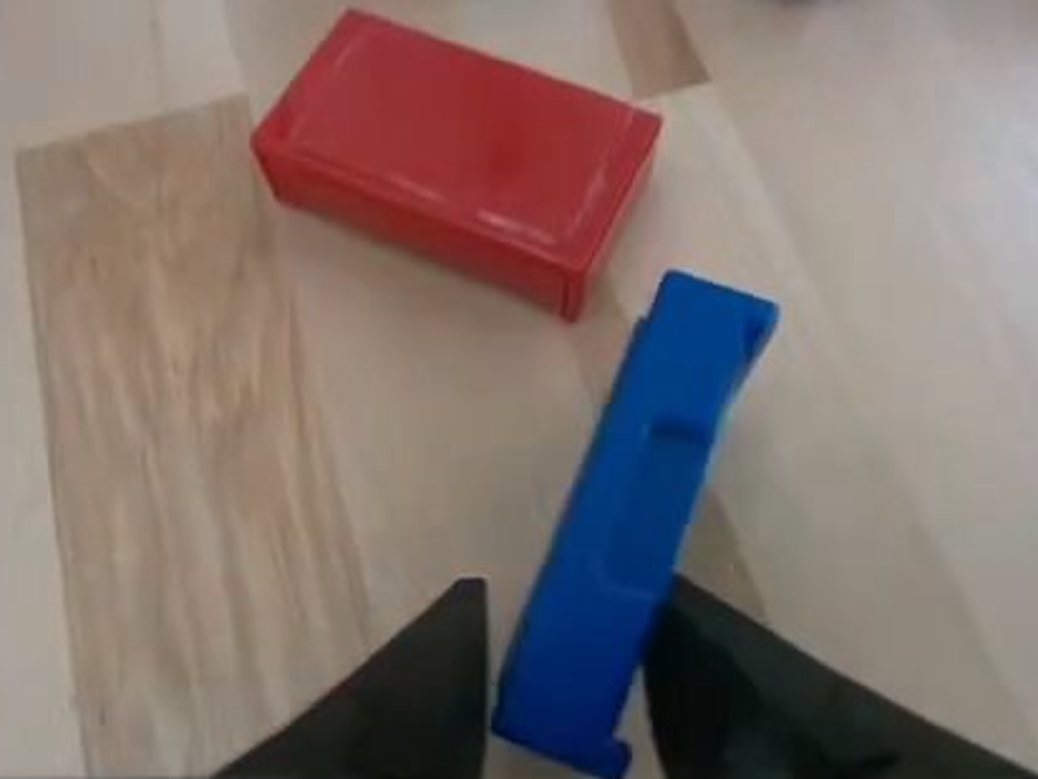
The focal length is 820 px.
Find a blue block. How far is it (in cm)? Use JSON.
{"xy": [701, 336], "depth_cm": 10.1}
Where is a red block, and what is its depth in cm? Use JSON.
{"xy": [422, 139], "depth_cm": 13.5}
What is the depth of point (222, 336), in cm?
14.2
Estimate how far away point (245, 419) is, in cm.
13.7
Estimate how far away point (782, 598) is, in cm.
12.4
